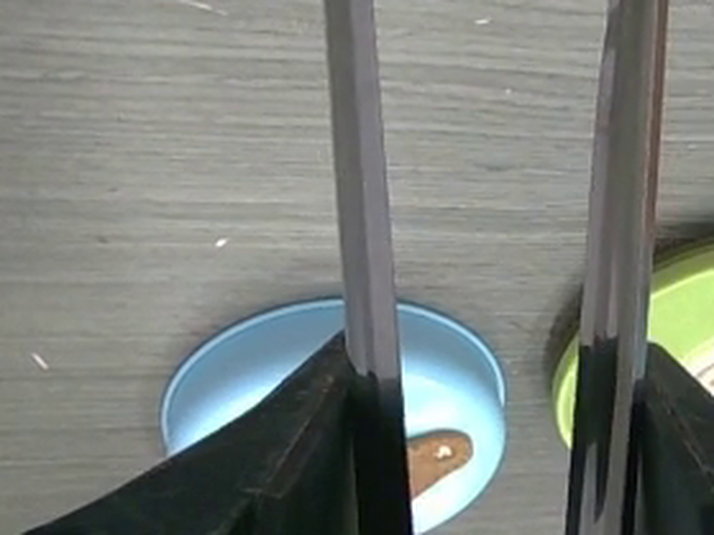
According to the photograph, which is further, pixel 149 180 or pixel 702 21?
pixel 149 180

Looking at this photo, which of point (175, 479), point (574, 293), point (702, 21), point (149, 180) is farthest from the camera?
point (574, 293)

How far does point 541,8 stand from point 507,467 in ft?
0.627

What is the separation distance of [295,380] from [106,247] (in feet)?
0.552

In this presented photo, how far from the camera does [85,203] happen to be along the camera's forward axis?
0.881 feet

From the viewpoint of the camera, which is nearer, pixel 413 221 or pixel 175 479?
pixel 175 479

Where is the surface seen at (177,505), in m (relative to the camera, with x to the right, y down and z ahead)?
(-0.014, 0.020, 0.086)

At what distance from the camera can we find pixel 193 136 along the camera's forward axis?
25.6 centimetres

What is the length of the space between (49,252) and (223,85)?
71 millimetres

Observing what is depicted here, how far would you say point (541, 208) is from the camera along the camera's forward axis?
0.282m

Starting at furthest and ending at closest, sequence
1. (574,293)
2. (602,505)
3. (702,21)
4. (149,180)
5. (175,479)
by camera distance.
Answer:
(574,293) → (149,180) → (702,21) → (602,505) → (175,479)

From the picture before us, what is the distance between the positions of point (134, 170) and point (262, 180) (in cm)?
3.2

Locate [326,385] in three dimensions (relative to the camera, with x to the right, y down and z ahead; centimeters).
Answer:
(-0.3, 1.4, 12.0)

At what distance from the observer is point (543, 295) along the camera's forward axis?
0.307 metres

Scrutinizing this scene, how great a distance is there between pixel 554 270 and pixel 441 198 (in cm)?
4.8

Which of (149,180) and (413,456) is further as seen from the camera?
(413,456)

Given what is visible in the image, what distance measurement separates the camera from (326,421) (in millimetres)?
108

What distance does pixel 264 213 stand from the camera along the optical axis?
10.86 inches

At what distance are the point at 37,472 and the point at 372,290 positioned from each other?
24.8 centimetres

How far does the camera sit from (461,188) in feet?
0.900

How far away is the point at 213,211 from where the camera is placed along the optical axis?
0.898 ft

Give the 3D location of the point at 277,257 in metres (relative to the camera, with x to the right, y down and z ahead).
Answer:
(-0.021, -0.003, 0.287)

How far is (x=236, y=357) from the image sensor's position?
29.9cm
